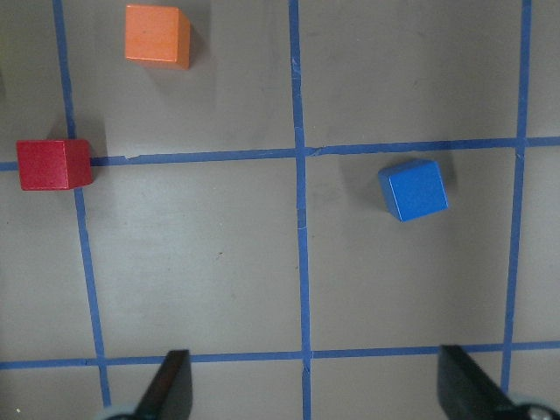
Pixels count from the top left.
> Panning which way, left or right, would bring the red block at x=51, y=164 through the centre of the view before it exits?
left
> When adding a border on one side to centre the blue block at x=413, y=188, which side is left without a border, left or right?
left
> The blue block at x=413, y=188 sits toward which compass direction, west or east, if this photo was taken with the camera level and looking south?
west
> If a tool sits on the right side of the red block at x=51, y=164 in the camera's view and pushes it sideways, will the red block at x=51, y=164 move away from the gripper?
yes
